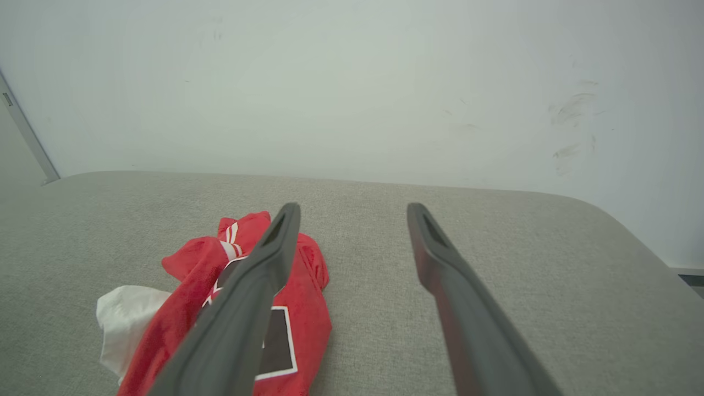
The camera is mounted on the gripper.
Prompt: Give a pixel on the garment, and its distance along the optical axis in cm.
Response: x=198, y=297, 19.9 cm

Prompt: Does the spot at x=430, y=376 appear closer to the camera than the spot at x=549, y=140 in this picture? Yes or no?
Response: Yes

